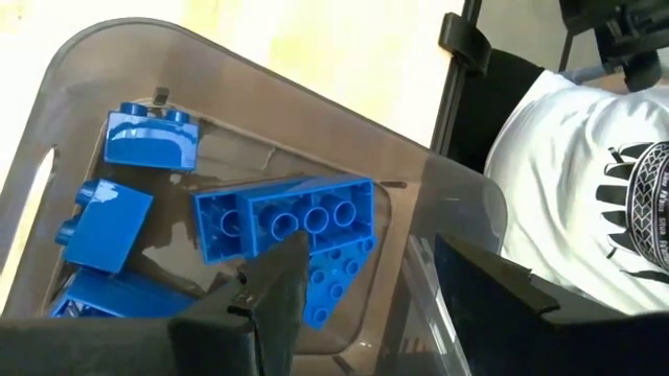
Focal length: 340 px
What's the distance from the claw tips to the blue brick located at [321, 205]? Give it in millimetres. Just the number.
57
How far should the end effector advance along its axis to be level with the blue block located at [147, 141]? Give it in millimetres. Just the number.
32
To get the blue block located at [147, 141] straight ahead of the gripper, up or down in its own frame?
up
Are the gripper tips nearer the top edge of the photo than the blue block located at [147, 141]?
no
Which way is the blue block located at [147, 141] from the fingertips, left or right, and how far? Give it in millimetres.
left: 83
